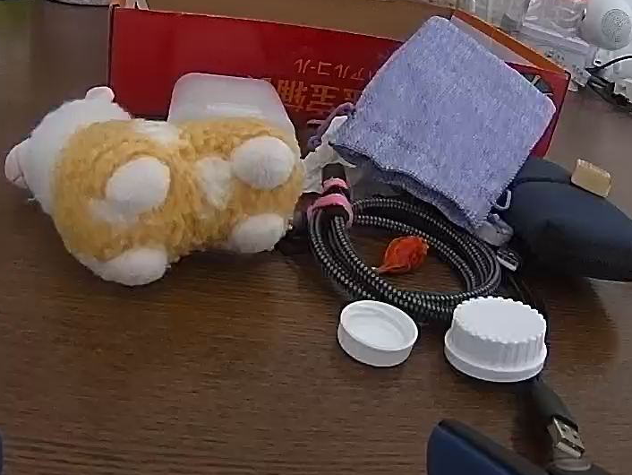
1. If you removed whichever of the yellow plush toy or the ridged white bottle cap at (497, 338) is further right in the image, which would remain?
the yellow plush toy
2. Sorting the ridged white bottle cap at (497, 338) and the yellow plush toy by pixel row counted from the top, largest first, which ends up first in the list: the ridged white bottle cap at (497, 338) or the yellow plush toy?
the ridged white bottle cap
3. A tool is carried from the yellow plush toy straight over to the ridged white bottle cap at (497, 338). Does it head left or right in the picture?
right
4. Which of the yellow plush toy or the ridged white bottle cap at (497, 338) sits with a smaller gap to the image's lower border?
the ridged white bottle cap
